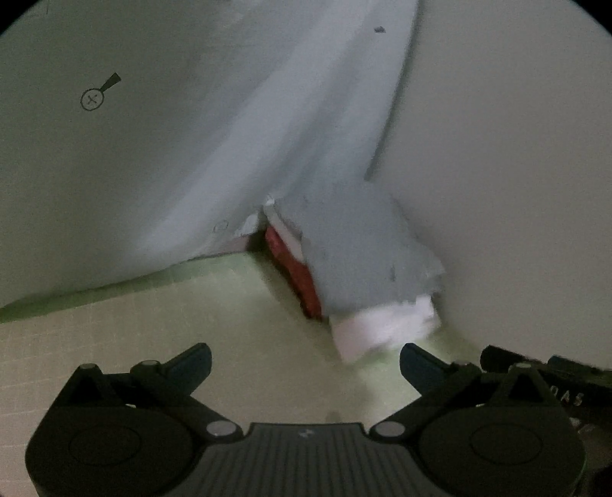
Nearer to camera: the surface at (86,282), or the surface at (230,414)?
The surface at (230,414).
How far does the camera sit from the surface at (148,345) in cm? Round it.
34 cm.
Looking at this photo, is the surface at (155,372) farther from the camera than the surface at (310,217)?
No.
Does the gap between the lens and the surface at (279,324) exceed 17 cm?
Yes.
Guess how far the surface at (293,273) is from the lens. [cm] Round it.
46 cm.
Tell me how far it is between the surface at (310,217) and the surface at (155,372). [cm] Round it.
41 cm.
